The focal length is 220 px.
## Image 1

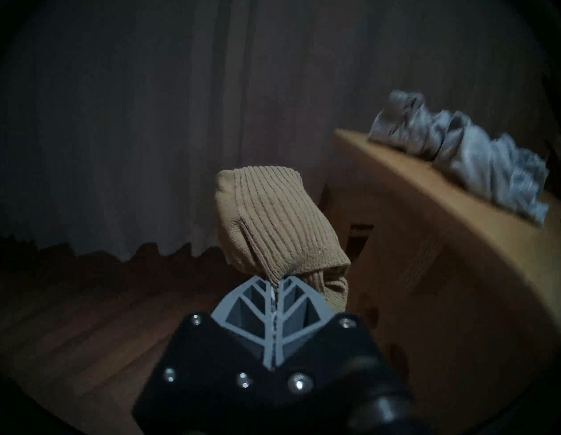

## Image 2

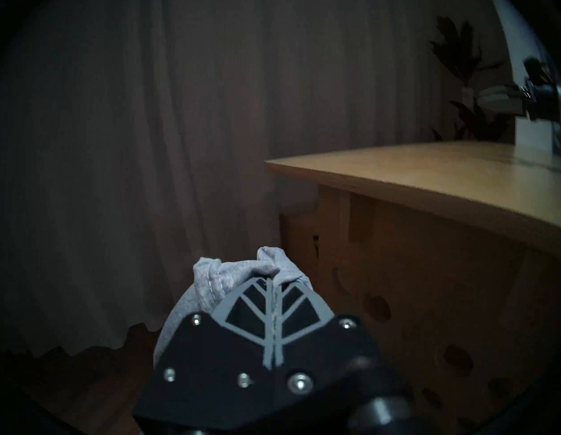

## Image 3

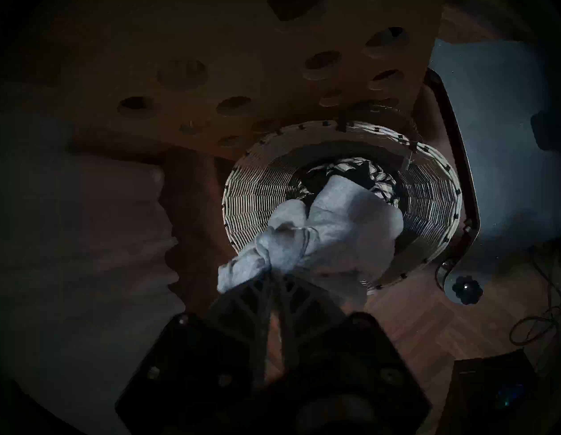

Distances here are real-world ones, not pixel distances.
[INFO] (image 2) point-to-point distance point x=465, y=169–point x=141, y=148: 910 mm
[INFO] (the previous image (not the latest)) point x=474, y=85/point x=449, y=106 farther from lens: point x=449, y=106
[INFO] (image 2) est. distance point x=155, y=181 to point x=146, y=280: 446 mm
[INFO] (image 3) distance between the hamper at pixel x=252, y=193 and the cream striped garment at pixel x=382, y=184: 330 mm
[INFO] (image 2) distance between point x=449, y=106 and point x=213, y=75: 1628 mm
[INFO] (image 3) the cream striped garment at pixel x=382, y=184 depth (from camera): 540 mm
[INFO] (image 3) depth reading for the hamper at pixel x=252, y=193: 502 mm
